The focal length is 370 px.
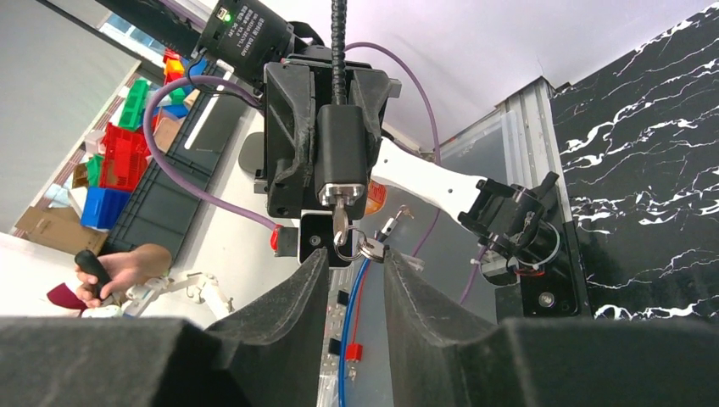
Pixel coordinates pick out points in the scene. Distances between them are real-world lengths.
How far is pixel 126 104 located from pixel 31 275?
1137 millimetres

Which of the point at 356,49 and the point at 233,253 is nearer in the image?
the point at 356,49

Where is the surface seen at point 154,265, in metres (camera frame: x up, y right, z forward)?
(-0.144, -0.504, 0.897)

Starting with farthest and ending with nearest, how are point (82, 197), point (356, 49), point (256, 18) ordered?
point (82, 197)
point (356, 49)
point (256, 18)

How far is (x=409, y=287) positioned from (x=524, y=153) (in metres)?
0.589

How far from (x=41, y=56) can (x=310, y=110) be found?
9.754 ft

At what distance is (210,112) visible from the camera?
0.821 m

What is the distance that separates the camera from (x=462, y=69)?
65.4cm

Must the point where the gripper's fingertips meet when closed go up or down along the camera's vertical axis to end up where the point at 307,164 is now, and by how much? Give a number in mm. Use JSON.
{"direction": "up", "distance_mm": 36}

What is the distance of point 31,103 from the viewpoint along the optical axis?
2.100m

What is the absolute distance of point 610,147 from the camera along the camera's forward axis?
1.624 ft

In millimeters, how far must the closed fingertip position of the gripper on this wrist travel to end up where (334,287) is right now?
780

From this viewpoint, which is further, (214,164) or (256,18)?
(214,164)

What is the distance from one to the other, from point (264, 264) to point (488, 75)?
199.5 cm

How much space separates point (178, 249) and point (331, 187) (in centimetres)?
214.6

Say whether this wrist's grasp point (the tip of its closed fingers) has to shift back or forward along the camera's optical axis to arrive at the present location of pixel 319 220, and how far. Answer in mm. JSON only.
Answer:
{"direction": "forward", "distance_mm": 131}

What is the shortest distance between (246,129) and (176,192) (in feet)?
2.477

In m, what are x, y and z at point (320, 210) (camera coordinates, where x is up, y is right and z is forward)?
(-0.003, -0.029, 0.270)

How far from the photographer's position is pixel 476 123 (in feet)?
2.454

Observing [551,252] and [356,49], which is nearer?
[551,252]

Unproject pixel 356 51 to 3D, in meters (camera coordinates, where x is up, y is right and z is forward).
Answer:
(0.275, -0.006, 0.648)

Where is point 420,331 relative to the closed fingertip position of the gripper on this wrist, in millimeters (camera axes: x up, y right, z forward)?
(-2, 12, -86)

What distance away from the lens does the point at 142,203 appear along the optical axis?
6.536ft

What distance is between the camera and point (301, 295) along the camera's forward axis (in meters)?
0.093

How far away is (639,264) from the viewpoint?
0.407 metres

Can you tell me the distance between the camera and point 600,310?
1.369ft

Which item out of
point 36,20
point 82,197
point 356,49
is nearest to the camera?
point 356,49
